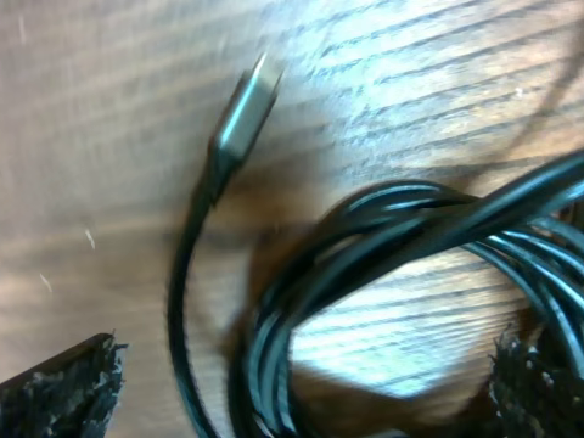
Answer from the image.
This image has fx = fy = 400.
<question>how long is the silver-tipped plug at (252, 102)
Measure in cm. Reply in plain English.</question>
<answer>The length of the silver-tipped plug at (252, 102) is about 2.9 cm.</answer>
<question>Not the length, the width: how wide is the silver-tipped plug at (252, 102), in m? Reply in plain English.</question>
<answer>Edge to edge, the silver-tipped plug at (252, 102) spans 0.011 m.</answer>
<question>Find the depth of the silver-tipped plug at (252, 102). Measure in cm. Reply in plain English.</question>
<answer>The camera is separated from the silver-tipped plug at (252, 102) by 11.3 cm.</answer>
